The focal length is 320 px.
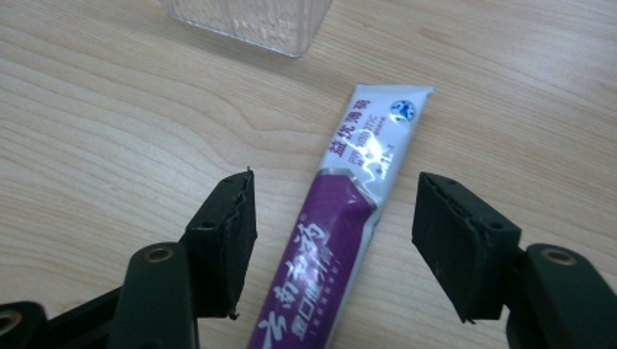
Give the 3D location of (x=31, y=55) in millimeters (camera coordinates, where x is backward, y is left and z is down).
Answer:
(-197, 173, -74)

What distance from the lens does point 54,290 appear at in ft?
0.49

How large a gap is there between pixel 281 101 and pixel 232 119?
31 millimetres

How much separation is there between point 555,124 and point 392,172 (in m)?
0.11

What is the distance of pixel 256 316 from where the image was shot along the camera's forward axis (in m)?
0.15

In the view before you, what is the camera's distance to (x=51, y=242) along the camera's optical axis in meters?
0.16

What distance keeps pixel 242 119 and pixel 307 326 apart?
0.379 ft

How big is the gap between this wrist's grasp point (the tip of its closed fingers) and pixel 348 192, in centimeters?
3.7

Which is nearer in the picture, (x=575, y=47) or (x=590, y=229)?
(x=590, y=229)

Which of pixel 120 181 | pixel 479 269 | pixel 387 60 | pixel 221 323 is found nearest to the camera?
pixel 479 269

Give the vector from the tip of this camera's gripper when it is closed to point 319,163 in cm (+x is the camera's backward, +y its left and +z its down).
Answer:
(-4.7, 0.3, -1.2)

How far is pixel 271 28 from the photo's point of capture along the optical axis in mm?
183

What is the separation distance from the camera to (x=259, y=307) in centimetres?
15.0

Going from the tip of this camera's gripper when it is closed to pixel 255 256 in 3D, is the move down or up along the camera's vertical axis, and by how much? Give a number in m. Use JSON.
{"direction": "down", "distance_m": 0.035}

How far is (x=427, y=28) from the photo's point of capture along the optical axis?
0.689 ft

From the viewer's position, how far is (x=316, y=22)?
0.19m

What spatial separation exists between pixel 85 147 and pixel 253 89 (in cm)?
10.0

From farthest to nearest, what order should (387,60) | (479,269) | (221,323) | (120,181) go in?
(387,60)
(120,181)
(221,323)
(479,269)

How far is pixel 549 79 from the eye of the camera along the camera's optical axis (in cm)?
19.8

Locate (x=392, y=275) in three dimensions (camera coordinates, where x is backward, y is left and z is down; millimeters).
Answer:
(-156, -42, 50)

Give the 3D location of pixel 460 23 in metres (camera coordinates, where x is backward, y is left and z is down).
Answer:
(-0.212, -0.103, -0.101)

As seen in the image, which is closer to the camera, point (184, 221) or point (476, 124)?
point (184, 221)

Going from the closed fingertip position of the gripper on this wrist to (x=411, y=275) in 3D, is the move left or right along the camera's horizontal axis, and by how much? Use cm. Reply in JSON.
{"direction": "right", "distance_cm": 4.2}

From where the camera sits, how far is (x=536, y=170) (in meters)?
0.18

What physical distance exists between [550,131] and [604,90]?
50 millimetres

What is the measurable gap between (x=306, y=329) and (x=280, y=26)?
6.17 inches
